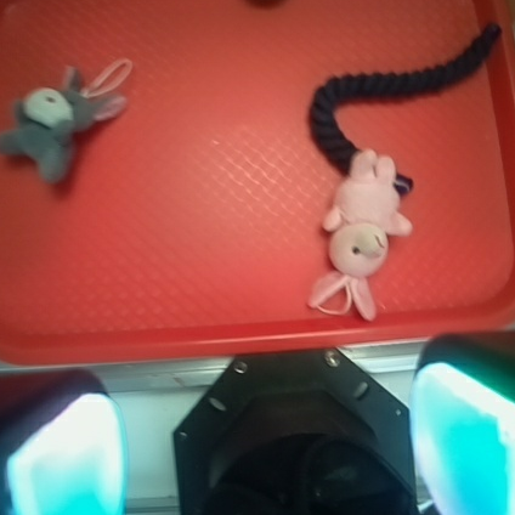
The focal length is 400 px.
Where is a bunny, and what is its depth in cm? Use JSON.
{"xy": [362, 216], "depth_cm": 25.6}
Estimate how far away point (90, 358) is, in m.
0.259
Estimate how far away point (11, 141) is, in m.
0.251
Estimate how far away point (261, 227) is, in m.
0.283
